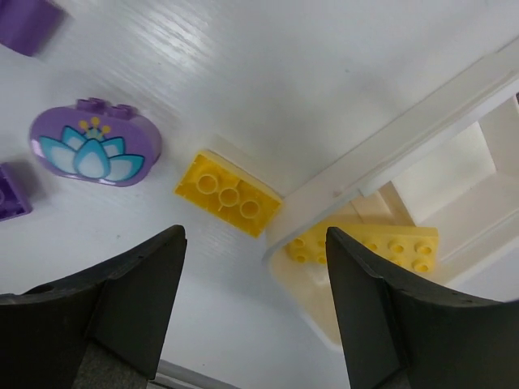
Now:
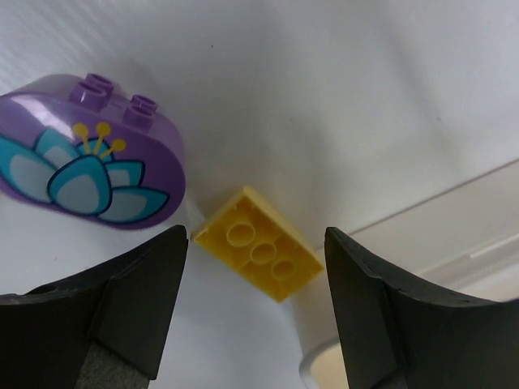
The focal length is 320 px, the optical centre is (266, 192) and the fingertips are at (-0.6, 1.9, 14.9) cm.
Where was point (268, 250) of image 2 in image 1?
[232, 193]
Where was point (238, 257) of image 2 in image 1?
[211, 203]
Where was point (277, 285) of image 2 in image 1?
[250, 224]
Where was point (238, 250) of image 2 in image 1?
[209, 196]
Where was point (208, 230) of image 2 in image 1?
[182, 183]
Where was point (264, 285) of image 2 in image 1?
[240, 225]
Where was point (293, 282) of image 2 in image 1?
[261, 219]
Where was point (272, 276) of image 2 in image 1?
[243, 216]
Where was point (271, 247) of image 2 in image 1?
[233, 191]
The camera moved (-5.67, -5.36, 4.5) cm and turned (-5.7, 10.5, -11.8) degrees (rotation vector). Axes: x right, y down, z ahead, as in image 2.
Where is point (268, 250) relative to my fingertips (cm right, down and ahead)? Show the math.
Match in image 1: (232, 193)
Lens distortion: small
Corrected for the turn = (232, 193) rotated by (5.7, -10.5, 11.8) degrees = (175, 147)
Shift in y = 147 - 250 = -103 px
Pixels from centre = 147 - 192 = -45 px
Depth = (focal length * move down - pixels from centre * move ahead) / shift = (320 * (-5.36) - (-45) * 4.5) / (-103) = (-1715.2 - (-202.5)) / (-103) = -1512.7 / (-103) = 14.7 cm
Right of the camera = (x - centre x) * depth / focal length = (268 - 266) * 14.7 / 320 = 0.1 cm
Down from the camera = (y - centre y) * depth / focal length = (250 - 192) * 14.7 / 320 = 2.7 cm
Offset = (right, down, depth) - fingertips = (0.1, 2.7, 14.7) - (-0.6, 1.9, 14.9) = (0.7, 0.8, -0.2) cm
Between the fingers? yes
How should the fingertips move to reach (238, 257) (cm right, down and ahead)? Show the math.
Match in image 1: (211, 203)
Lens distortion: small
Corrected for the turn = (211, 203) rotated by (5.7, -10.5, 11.8) degrees = (150, 153)
Shift in y = 153 - 257 = -104 px
Pixels from centre = 153 - 192 = -39 px
Depth = (focal length * move down - pixels from centre * move ahead) / shift = (320 * (-5.36) - (-39) * 4.5) / (-104) = (-1715.2 - (-175.5)) / (-104) = -1539.7 / (-104) = 14.8 cm
Right of the camera = (x - centre x) * depth / focal length = (238 - 266) * 14.8 / 320 = -1.3 cm
Down from the camera = (y - centre y) * depth / focal length = (257 - 192) * 14.8 / 320 = 3.0 cm
Offset = (right, down, depth) - fingertips = (-1.3, 3.0, 14.8) - (-0.6, 1.9, 14.9) = (-0.7, 1.1, -0.1) cm
Between the fingers? yes
